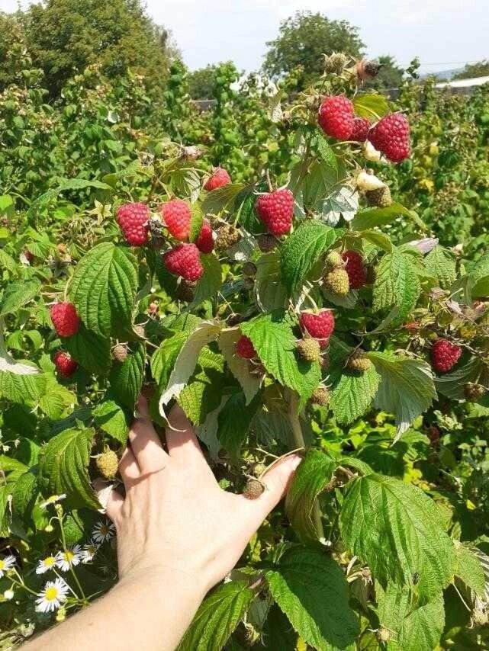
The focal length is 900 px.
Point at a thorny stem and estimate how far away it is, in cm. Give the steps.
Pixel: (302, 444)
Endpoints: (288, 390), (322, 538)
Apparent size = √((322 − 288)² + (538 − 390)²) = 152 px
Real size ≈ 9.5 cm
Depth = focal length × real size ÷ apparent size = 900 × 9.5 ÷ 152 = 56.2 cm
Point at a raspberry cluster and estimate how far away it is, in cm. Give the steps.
Pixel: (361, 128)
Endpoints: (319, 110), (410, 145)
Apparent size = √((410 − 319)² + (145 − 110)²) = 97 px
Real size ≈ 5.4 cm
Depth = focal length × real size ÷ apparent size = 900 × 5.4 ÷ 97 = 50.1 cm
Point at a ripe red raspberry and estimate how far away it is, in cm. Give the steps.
Pixel: (391, 136)
Endpoints: (387, 115), (396, 161)
Apparent size = √((396 − 387)² + (161 − 115)²) = 47 px
Real size ≈ 2.6 cm
Depth = focal length × real size ÷ apparent size = 900 × 2.6 ÷ 47 = 49.8 cm
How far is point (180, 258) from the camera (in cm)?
50.0
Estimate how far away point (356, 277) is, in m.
0.533
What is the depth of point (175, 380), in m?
0.492
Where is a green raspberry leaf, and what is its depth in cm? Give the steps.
Pixel: (397, 533)
Endpoints: (350, 483), (446, 585)
Apparent size = √((446 − 350)² + (585 − 483)²) = 140 px
Real size ≈ 7.6 cm
Depth = focal length × real size ÷ apparent size = 900 × 7.6 ÷ 140 = 48.9 cm
